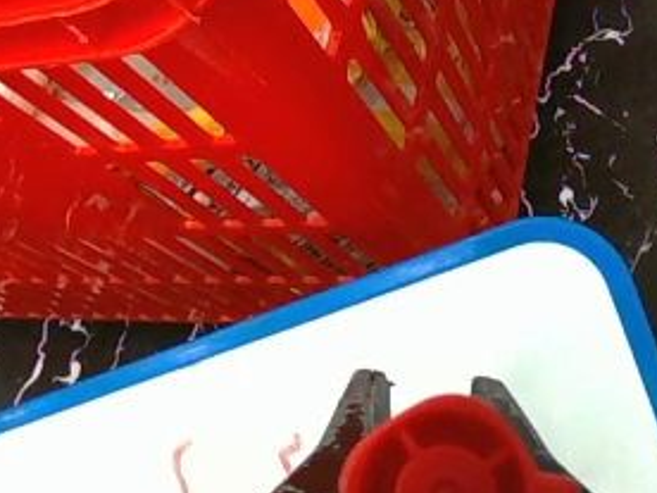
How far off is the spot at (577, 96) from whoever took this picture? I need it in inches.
About 15.6 inches.

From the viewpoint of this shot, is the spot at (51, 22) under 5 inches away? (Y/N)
N.

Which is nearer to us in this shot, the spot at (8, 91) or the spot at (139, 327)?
The spot at (8, 91).

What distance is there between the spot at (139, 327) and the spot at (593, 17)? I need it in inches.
About 10.1 inches.

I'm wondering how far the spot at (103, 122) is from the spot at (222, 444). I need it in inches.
About 3.5 inches.

